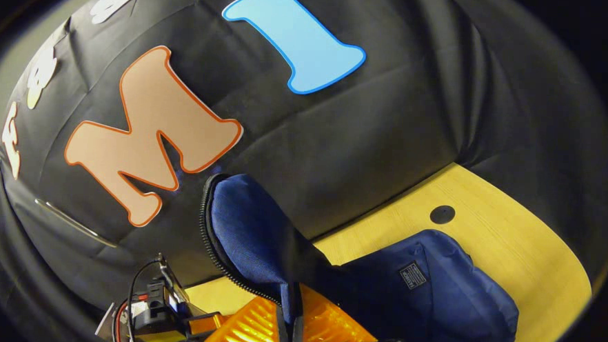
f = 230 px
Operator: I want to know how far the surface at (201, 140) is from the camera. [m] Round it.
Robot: The depth is 0.38 m.
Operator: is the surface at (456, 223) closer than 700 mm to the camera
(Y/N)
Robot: Y
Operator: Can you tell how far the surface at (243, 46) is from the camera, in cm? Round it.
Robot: 33 cm.
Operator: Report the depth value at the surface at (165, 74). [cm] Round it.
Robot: Estimated at 32 cm.
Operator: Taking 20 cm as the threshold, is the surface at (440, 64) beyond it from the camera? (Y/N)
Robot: Y
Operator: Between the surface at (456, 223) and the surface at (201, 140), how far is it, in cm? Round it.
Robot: approx 53 cm
